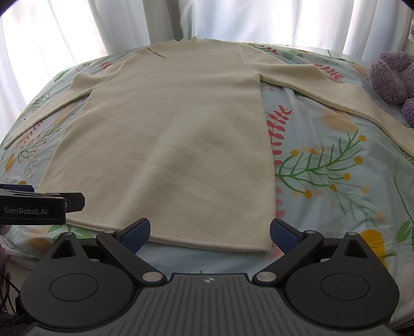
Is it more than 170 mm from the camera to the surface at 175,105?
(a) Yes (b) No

a

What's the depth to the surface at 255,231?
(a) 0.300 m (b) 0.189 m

b

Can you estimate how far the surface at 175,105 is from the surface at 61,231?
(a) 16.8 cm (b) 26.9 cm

b

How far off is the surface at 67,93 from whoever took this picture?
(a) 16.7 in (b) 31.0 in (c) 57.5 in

a

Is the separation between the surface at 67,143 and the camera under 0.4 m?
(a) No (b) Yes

b

